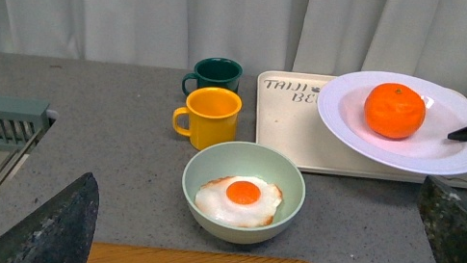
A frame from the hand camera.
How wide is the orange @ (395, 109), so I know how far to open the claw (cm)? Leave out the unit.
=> 7.4
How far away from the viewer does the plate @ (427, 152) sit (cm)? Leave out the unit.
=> 48.2
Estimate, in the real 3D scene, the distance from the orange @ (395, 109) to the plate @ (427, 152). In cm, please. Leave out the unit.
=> 6.7
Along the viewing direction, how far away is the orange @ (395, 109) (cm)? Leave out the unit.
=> 48.8
